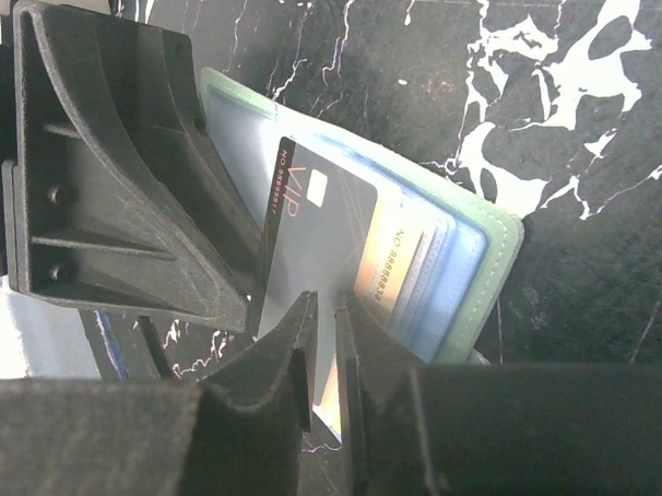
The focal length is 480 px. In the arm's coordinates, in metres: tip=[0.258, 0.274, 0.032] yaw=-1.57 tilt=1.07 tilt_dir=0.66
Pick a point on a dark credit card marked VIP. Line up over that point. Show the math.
Dark credit card marked VIP: at (321, 224)
Spot straight below the gripper: (373, 289)
Error right in the picture ≈ -0.013 m
Error up in the picture ≈ 0.022 m
Picture right, in the arm's axes = (cos(yaw), sin(yaw)) = (cos(-1.57), sin(-1.57)) = (0.001, -1.000)
Picture up, in the arm's axes = (-sin(yaw), cos(yaw)) = (1.000, 0.001)
Move = error right × picture right + error up × picture up = -0.013 × (0.001, -1.000) + 0.022 × (1.000, 0.001) = (0.022, 0.013) m
Target = tip + move = (0.258, 0.274) + (0.022, 0.013) = (0.280, 0.287) m
Distance to move = √(0.022² + 0.013²) = 0.026 m
Lined up already (within 0.02 m)? 0.026 ≥ 0.02, so no
